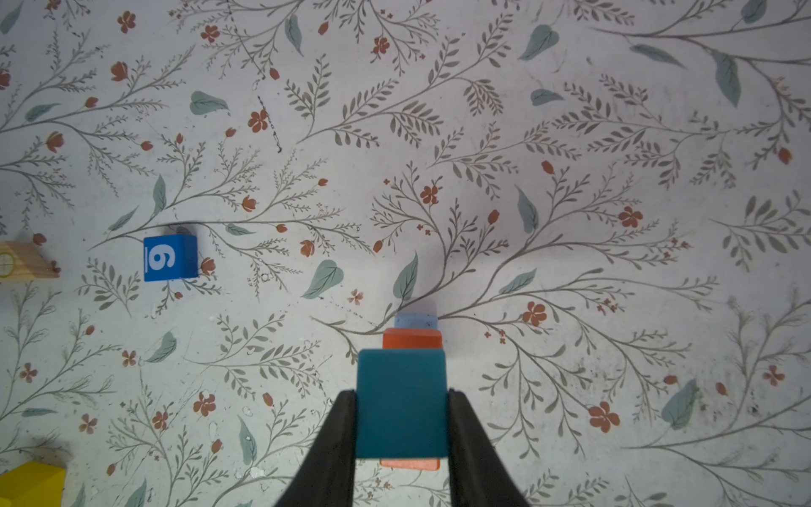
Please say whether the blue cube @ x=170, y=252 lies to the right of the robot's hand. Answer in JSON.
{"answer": false}
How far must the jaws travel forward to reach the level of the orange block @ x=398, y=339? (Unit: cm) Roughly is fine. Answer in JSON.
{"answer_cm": 4}
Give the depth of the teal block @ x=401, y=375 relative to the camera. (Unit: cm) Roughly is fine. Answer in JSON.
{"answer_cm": 9}
